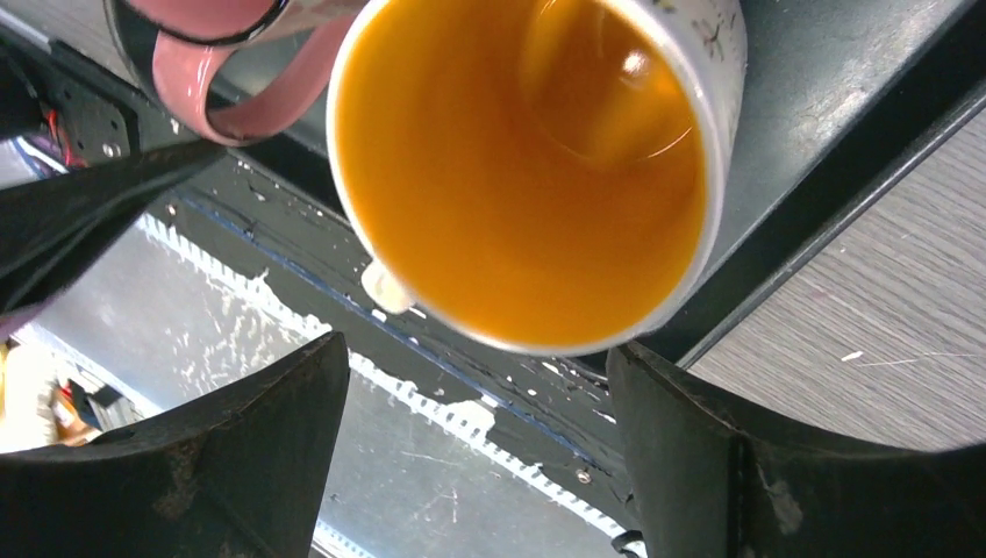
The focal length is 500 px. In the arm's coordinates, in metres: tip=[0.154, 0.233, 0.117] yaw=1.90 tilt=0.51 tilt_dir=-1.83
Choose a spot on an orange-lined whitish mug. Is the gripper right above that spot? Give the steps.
Orange-lined whitish mug: at (528, 150)
Spot straight below the gripper: (580, 202)
Error right in the picture ≈ -0.014 m
Error up in the picture ≈ 0.034 m
Picture right, in the arm's axes = (cos(yaw), sin(yaw)) = (cos(1.90), sin(1.90)) = (-0.323, 0.946)
Picture up, in the arm's axes = (-sin(yaw), cos(yaw)) = (-0.946, -0.323)
Move = error right × picture right + error up × picture up = -0.014 × (-0.323, 0.946) + 0.034 × (-0.946, -0.323) = (-0.028, -0.024) m
New position = tip + move = (0.154, 0.233) + (-0.028, -0.024) = (0.126, 0.209) m
Length of the move = √((-0.028)² + (-0.024)²) = 0.037 m
Lined up (within 0.02 m)? 0.037 ≥ 0.02, so no
